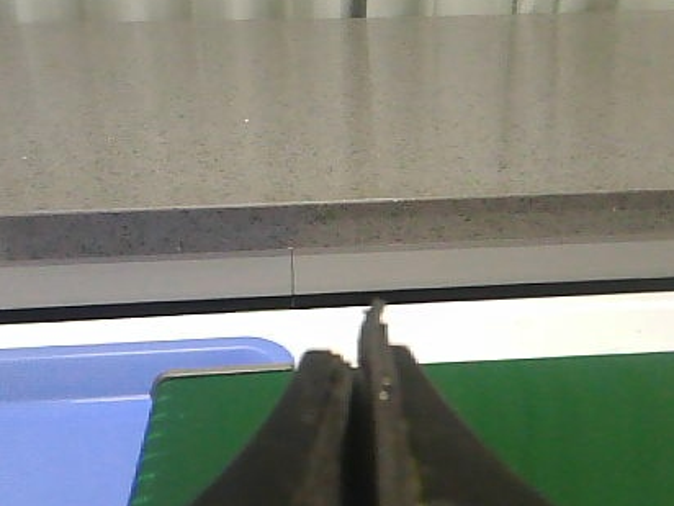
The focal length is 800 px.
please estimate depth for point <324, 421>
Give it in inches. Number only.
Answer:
3.7
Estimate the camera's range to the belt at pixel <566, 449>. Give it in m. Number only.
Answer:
0.402
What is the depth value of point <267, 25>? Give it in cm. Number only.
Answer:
115.5
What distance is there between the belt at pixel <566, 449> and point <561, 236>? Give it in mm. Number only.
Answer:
264
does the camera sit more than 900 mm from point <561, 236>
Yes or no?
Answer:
No.
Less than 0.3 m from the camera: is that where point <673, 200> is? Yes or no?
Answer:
No.
